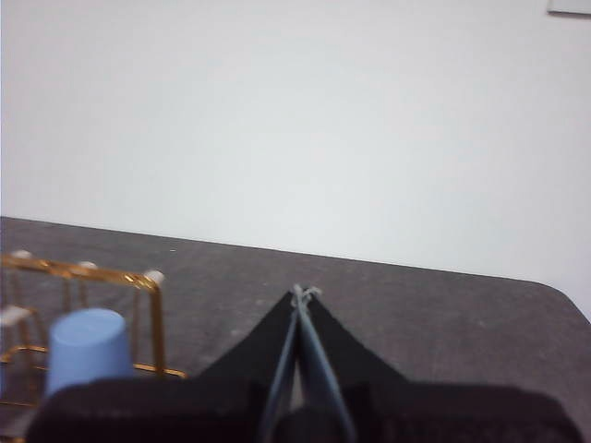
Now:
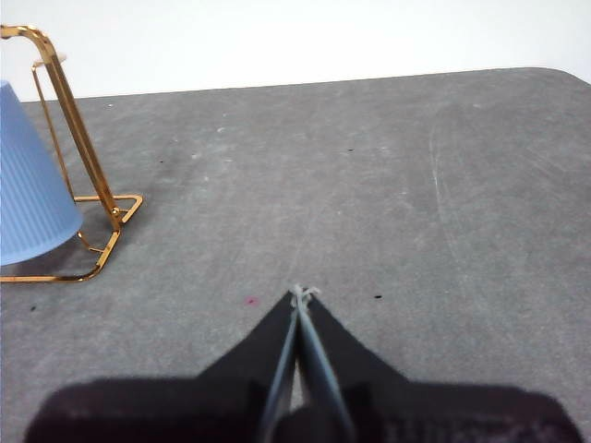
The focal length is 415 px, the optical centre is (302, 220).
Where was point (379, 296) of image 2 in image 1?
out of view
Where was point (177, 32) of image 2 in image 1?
[241, 202]
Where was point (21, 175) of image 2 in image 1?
hidden
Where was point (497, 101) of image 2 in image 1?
[500, 323]
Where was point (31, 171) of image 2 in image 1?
hidden
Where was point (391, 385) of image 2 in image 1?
on the gripper
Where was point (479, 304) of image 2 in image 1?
out of view
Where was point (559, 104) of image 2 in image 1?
[554, 340]
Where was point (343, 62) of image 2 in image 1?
[374, 247]
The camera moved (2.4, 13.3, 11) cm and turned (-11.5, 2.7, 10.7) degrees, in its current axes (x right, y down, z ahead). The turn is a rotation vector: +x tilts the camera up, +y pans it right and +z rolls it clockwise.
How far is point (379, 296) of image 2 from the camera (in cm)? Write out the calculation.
Match in image 1: out of view, so can't triangulate
Depth by eye ≈ 28.7 cm
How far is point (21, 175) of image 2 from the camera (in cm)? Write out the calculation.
Match in image 1: hidden, so can't triangulate
Depth by eye ≈ 26.8 cm
